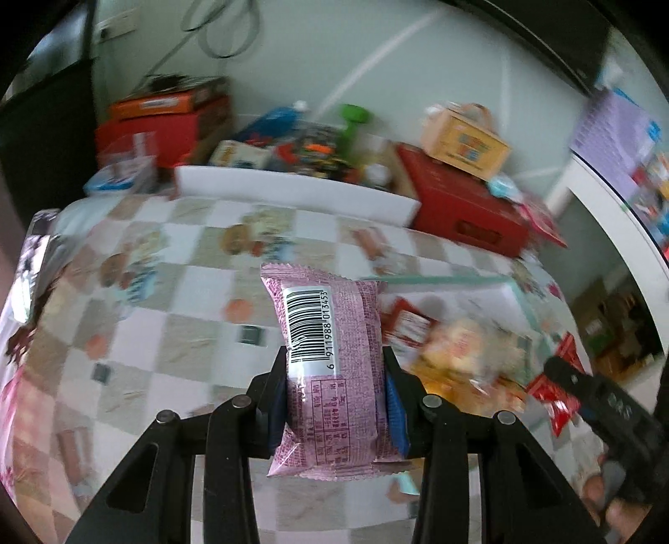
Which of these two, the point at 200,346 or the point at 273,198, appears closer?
the point at 200,346

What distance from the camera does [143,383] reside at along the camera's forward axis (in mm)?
181

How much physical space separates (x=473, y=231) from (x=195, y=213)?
536mm

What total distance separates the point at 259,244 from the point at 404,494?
324 mm

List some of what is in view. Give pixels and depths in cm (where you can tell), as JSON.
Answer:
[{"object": "yellow carton", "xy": [464, 142], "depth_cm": 48.7}, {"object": "phone", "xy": [29, 268]}, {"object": "red box", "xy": [460, 209], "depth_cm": 46.5}, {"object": "pink snack packet", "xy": [330, 368], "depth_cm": 9.3}, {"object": "green dumbbell", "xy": [351, 121], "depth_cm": 51.0}, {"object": "long white box", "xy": [293, 193], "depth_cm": 38.1}]

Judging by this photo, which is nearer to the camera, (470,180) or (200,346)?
(200,346)

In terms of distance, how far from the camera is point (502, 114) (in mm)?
473

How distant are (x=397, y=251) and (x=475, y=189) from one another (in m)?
0.346

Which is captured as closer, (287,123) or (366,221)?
(366,221)

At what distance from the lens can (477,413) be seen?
7.87 inches

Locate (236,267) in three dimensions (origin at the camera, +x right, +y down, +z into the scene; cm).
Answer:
(-11.2, -2.4, 28.4)

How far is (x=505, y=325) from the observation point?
1.078ft

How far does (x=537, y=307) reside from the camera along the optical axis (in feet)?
1.206

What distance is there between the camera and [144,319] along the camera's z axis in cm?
21.7

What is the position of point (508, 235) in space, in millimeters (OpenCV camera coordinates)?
(419, -125, 505)

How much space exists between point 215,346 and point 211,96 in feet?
1.756

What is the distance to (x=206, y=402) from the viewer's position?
0.192 meters

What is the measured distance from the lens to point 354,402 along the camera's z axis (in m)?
0.089
